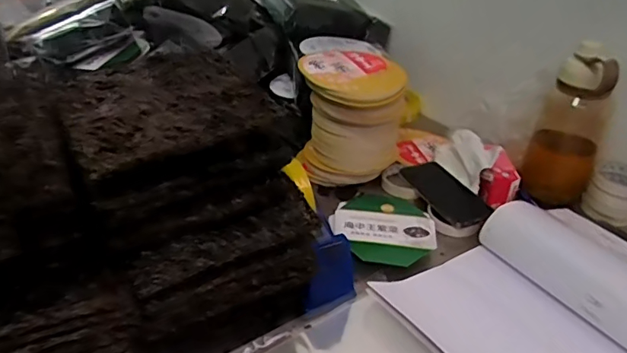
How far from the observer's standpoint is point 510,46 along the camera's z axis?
830 millimetres

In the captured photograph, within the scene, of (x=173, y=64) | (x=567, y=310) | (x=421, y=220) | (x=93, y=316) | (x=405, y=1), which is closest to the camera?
(x=93, y=316)

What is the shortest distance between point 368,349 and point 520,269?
230mm

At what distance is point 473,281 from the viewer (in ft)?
2.074

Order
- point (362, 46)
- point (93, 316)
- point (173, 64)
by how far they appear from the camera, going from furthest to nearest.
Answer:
point (362, 46) → point (173, 64) → point (93, 316)

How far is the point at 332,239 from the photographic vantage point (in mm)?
574

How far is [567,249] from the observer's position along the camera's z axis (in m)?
0.612

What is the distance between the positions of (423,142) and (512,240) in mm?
324

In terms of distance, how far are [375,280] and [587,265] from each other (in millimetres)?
248

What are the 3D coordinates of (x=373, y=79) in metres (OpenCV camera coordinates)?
(0.086, -0.139, 0.713)

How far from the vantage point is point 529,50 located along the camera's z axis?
780mm

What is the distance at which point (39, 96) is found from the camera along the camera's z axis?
1.597 ft

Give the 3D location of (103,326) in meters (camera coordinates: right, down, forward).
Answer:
(-0.178, 0.127, 0.421)

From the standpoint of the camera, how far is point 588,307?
573 millimetres

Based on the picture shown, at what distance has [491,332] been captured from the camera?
573 mm

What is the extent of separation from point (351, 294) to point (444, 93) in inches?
22.66

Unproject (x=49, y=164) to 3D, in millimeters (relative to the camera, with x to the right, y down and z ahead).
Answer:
(-223, -10, 421)

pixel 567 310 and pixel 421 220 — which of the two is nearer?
pixel 567 310

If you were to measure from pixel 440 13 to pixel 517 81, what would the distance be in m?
0.271

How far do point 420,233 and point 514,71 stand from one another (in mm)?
342

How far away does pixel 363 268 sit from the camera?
64.5 cm

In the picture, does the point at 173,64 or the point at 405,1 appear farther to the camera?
the point at 405,1

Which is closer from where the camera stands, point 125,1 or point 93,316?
point 93,316
